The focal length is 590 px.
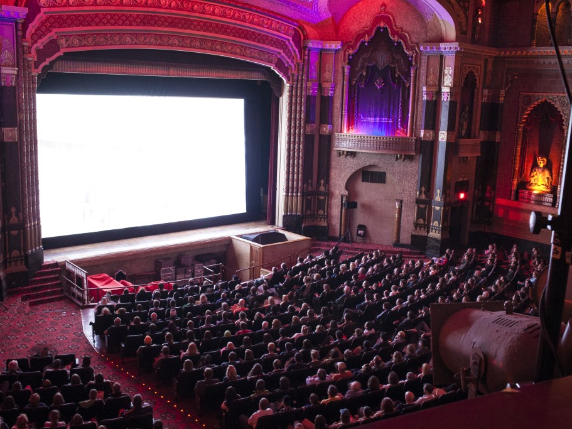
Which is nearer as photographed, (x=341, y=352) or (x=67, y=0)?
(x=341, y=352)

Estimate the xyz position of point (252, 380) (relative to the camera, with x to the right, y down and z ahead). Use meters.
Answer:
(-0.53, 2.65, 9.41)

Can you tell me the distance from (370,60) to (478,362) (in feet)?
64.5

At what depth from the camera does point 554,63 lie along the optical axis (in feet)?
66.3

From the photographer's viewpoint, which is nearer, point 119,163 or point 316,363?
point 316,363

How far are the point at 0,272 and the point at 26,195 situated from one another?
2315mm

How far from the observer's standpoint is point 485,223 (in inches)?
883

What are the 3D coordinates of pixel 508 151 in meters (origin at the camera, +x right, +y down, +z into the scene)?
(8.36, -2.35, 22.10)

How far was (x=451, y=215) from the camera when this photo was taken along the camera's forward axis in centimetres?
2172

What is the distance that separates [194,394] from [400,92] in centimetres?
1466

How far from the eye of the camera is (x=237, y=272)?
2038cm

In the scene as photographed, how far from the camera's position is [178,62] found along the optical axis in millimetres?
19358

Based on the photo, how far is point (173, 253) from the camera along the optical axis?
1947 centimetres

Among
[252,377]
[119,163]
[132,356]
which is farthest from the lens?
[119,163]

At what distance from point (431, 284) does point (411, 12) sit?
434 inches

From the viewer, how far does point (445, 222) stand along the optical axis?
20.9 m

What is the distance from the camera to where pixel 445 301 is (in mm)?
12579

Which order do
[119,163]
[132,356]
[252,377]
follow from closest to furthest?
[252,377] < [132,356] < [119,163]

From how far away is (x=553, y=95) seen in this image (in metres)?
20.7

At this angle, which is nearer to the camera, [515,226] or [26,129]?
[26,129]

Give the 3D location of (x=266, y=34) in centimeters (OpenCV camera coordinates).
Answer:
(-68, -631, 2061)

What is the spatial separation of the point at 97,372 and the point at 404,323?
237 inches

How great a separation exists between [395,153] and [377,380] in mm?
13317
